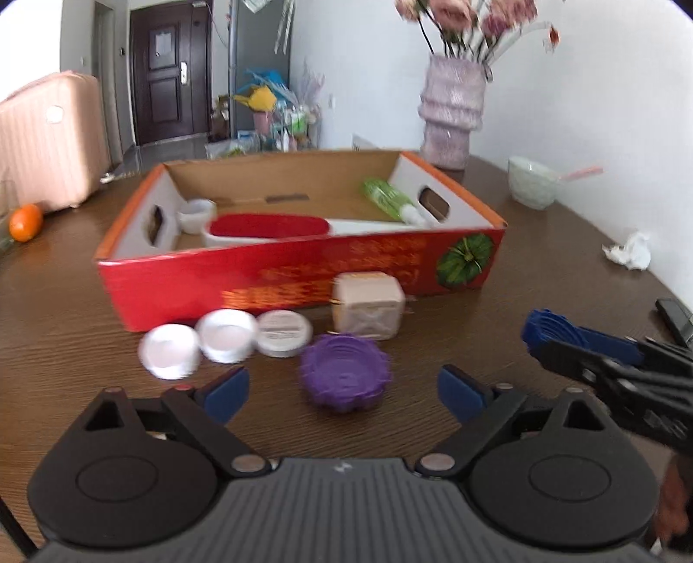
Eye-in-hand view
Does the camera see the point at 415,170 from a shorter distance than the point at 167,152?
Answer:
Yes.
Is there a purple vase in this image?
Answer:
Yes.
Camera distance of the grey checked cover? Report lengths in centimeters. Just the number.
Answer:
Not in frame.
From the viewpoint of this shot, is the box @ 269,281 under 28 centimeters away?
Answer:
Yes.
50 centimeters: is the point at 373,309 farther than that from the camera?
Answer:
No.
